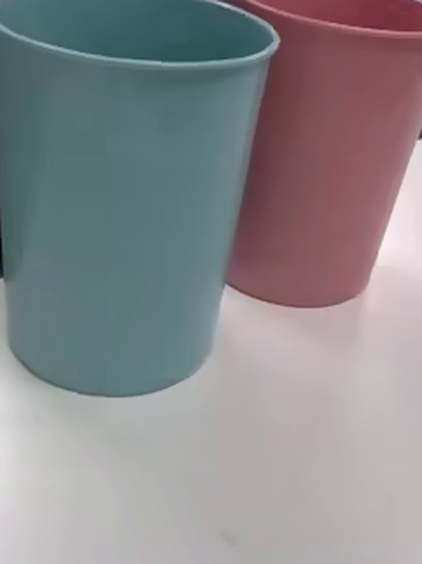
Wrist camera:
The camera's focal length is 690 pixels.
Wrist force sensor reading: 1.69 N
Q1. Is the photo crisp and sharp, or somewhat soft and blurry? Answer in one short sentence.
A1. The photo is somewhat soft and blurry.

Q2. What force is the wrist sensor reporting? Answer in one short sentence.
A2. The wrist sensor is reporting a force of 1.69 N.

Q3. What distance is the light blue bin near (118, 179) from the camera at (centimeters)?
A3. 35.2 cm.

Q4. I'd like the distance from the camera to the pink bin near (338, 144). In centimeters, please.
A4. 47.2 cm.

Q5. Please identify which of the point at (407, 445) and the point at (359, 272) is nearest the camera.
A5. The point at (407, 445).

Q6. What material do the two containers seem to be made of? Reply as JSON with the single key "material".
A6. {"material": "plastic"}

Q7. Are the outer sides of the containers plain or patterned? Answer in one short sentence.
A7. Their outer sides are plain, with no pattern.

